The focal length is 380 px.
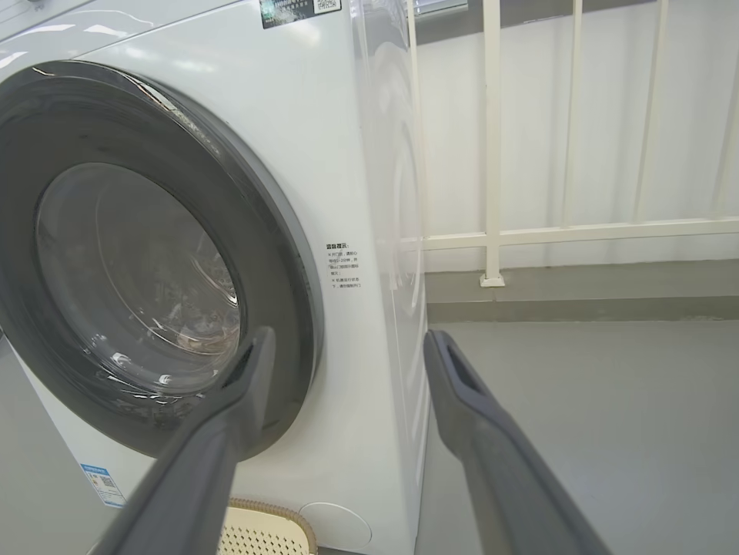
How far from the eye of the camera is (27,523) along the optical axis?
2.118ft

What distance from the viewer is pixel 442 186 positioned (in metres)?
1.086

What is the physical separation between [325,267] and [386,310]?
75 mm

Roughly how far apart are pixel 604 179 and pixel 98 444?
1.268 meters

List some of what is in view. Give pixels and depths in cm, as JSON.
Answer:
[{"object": "white railing", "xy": [493, 154], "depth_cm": 99.3}]

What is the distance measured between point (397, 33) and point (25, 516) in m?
1.073

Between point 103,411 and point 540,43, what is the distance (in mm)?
1183

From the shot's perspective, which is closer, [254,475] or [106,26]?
[106,26]

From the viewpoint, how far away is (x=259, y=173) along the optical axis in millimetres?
326

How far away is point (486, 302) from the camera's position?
3.506 ft

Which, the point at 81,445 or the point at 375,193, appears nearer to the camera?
the point at 375,193

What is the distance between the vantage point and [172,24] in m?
0.305

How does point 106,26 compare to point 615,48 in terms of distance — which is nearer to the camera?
point 106,26

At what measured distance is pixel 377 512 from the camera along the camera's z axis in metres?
0.478

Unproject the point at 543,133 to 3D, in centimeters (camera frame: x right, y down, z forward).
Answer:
(45.7, -37.6, 100.9)

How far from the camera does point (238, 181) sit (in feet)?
1.004

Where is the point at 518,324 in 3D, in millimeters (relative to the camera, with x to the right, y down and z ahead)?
(412, 129, 1069)

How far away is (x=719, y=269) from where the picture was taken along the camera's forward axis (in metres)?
1.073
